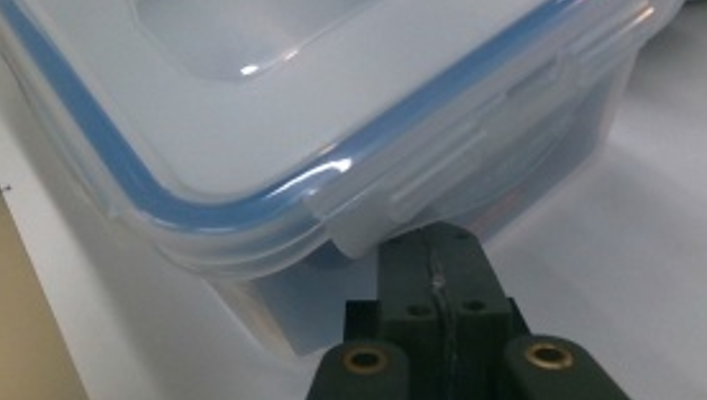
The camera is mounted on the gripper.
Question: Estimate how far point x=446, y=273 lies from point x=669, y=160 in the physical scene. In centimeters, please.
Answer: 10.0 centimeters

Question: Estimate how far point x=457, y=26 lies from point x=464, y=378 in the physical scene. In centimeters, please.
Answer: 5.4 centimeters

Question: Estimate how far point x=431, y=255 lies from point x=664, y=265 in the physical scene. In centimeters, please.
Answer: 7.7 centimeters

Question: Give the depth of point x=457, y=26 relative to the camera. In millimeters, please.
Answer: 89 millimeters

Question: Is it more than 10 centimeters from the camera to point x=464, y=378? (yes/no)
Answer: no

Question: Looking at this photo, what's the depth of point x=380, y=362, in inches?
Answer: 2.7 inches

